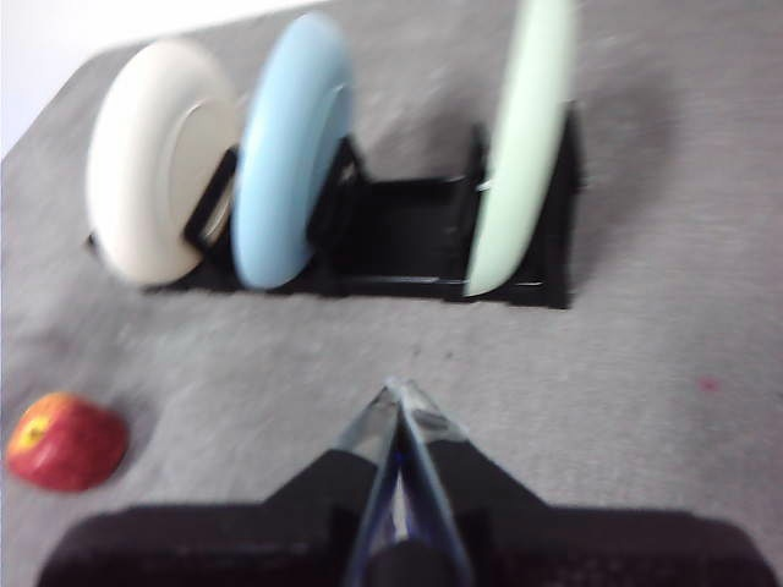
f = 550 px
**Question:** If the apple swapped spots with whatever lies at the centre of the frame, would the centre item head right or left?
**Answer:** left

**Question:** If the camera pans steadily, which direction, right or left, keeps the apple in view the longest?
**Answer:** left

